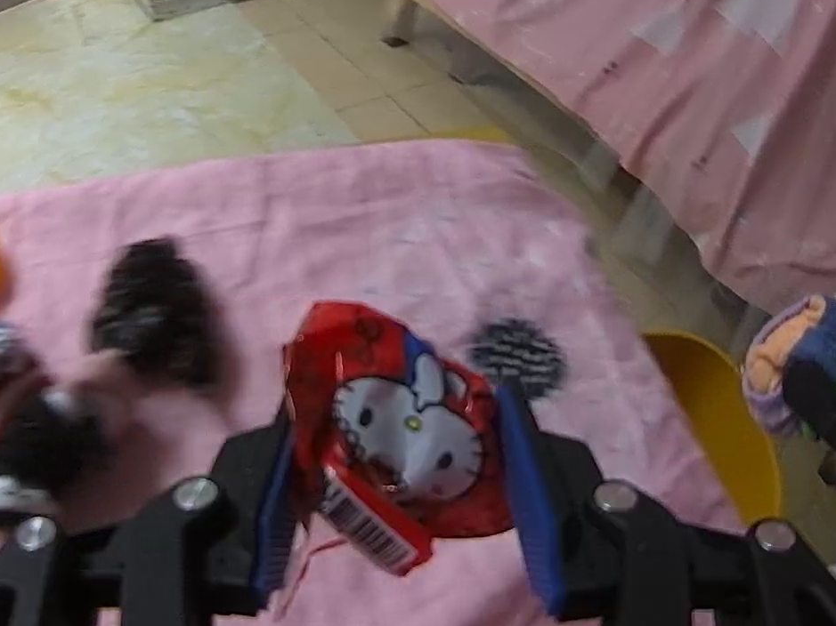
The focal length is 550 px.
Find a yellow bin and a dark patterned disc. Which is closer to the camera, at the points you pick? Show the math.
Yellow bin: at (719, 414), depth ≈ 44.7 cm
Dark patterned disc: at (517, 351), depth ≈ 27.8 cm
Depths: 27.8 < 44.7
Answer: dark patterned disc
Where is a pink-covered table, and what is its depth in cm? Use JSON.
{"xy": [307, 201], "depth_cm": 30.8}
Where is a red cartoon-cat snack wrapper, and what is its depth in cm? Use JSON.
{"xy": [397, 422], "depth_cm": 10.2}
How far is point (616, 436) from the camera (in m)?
0.252
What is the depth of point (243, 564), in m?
0.067
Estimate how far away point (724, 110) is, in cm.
102.1
